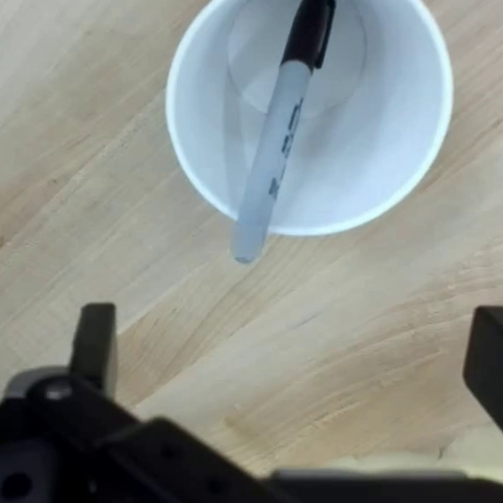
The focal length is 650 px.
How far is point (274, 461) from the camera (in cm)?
41.8
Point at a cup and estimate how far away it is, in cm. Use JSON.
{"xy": [379, 93], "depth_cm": 26.6}
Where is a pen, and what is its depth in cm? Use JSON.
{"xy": [304, 52], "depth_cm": 25.0}
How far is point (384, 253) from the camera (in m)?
0.342
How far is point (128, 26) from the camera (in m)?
0.307
